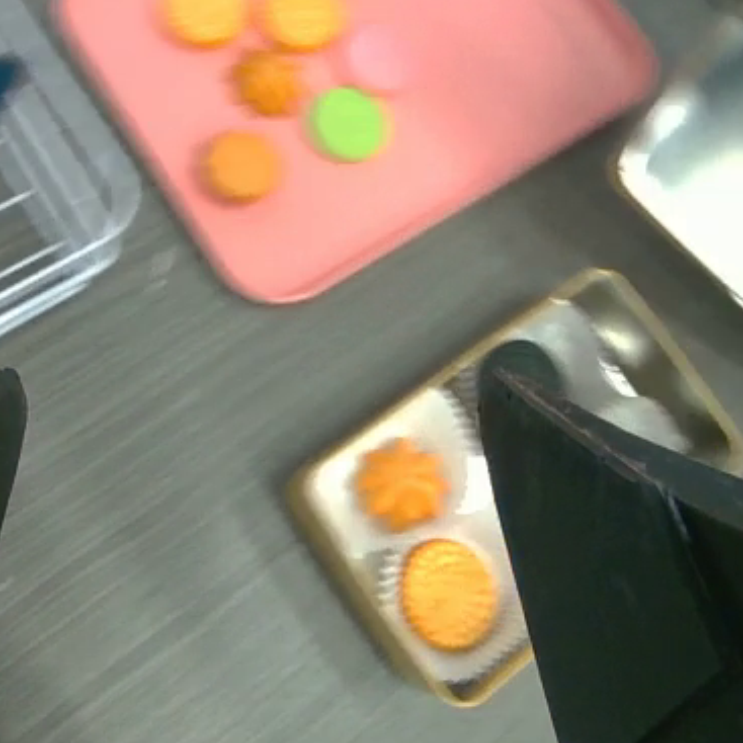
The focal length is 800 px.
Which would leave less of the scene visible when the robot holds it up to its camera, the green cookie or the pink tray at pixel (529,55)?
The pink tray.
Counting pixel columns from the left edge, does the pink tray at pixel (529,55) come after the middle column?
Yes.
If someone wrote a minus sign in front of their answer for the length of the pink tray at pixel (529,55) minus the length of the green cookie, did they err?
Yes.
